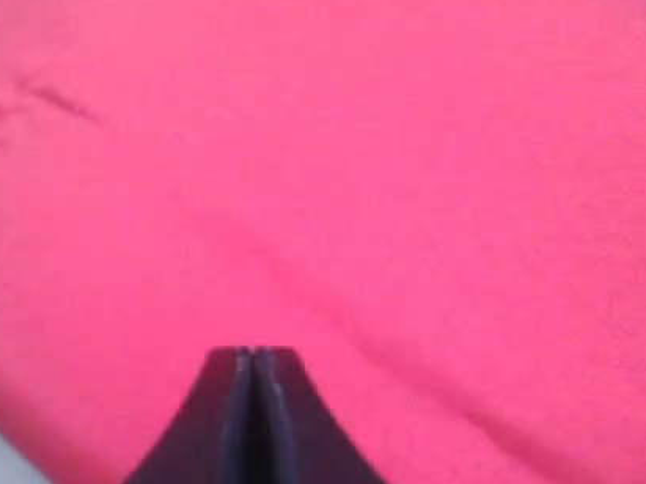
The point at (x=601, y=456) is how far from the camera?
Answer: 0.246 metres
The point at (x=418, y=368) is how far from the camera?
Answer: 0.257 metres
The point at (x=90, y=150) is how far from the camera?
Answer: 0.288 metres
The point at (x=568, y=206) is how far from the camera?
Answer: 0.271 metres
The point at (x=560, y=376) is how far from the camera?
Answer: 0.254 metres
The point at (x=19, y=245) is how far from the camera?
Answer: 0.278 metres
